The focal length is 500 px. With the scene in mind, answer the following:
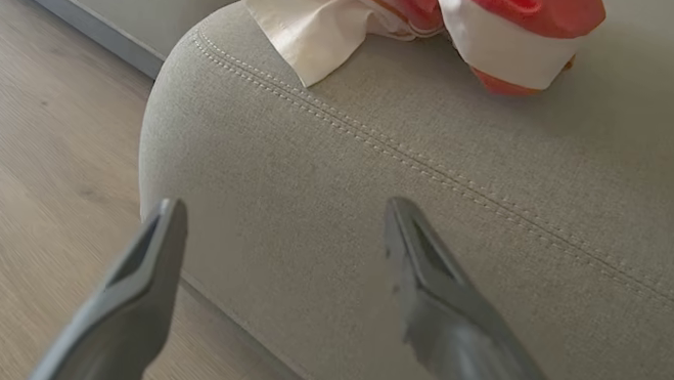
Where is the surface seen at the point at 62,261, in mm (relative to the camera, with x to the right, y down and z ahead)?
(-336, 88, 590)

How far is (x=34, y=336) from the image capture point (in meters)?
0.515

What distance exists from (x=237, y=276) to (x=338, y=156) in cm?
15.6

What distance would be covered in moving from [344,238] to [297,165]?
0.195ft

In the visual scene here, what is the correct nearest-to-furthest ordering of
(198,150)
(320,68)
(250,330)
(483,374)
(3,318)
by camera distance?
(483,374), (320,68), (198,150), (250,330), (3,318)

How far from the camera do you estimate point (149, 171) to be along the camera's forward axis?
1.461ft

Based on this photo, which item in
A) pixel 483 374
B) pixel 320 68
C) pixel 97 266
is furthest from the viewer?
pixel 97 266

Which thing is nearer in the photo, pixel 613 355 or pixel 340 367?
pixel 613 355

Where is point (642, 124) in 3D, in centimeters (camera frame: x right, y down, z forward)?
(20.7, -4.5, 34.8)

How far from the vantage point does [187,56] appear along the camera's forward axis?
39.3 cm

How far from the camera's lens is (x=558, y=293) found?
0.959 ft

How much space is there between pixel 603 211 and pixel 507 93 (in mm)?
93

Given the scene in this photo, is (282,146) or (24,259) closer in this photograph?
(282,146)

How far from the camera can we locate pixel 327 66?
0.348 meters

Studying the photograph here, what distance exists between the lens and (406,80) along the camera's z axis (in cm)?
34.7

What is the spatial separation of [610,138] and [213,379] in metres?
0.432

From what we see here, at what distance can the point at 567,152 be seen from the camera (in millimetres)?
320

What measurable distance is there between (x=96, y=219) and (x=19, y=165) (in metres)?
0.166

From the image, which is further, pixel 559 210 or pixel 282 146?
pixel 282 146

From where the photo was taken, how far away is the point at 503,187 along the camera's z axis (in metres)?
0.306

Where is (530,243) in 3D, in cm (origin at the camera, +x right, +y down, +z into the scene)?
(11.0, 3.0, 29.7)

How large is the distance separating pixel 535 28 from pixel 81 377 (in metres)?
0.288

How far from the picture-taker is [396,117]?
33.1cm
